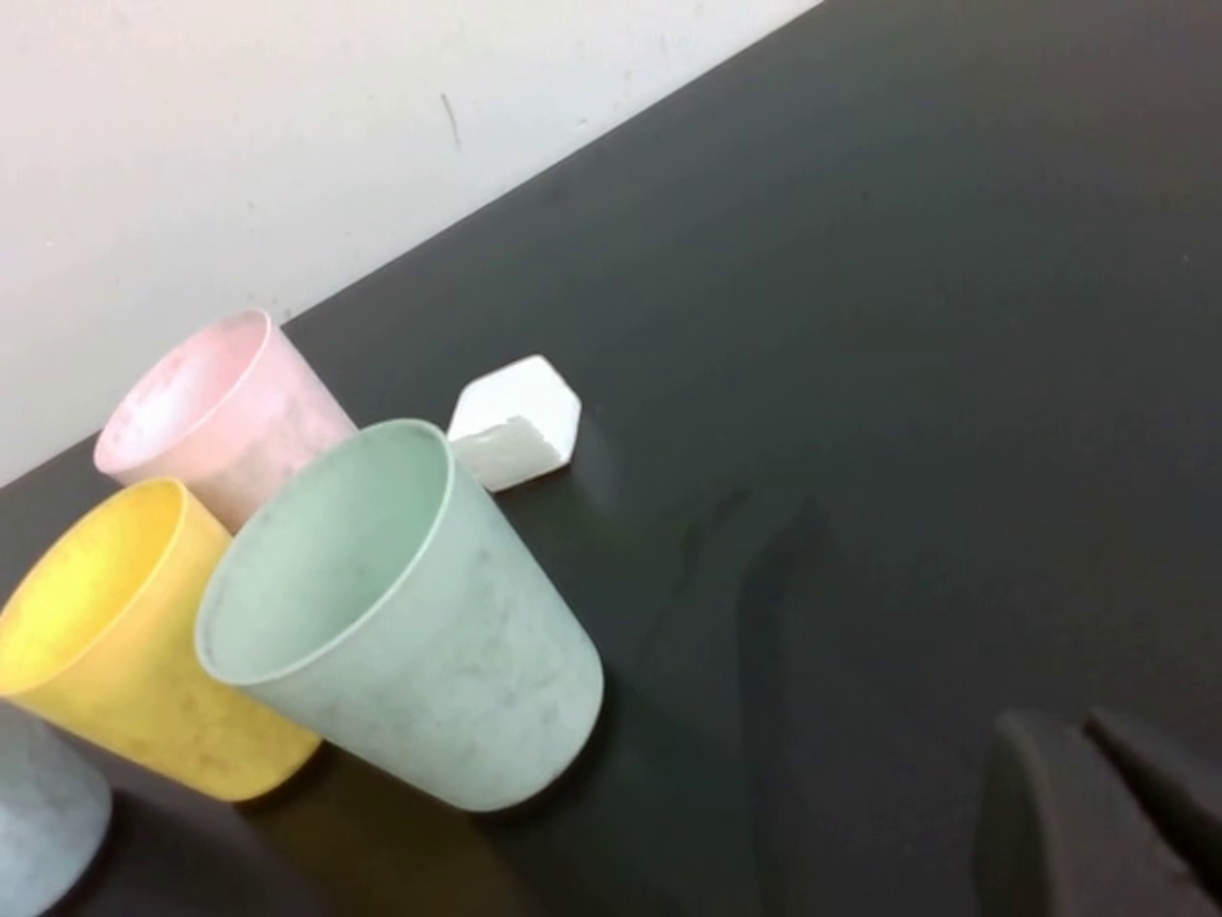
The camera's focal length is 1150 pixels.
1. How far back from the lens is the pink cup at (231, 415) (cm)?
37.9 centimetres
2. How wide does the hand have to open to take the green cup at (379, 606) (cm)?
6.7 centimetres
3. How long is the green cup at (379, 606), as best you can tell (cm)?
10.3 centimetres
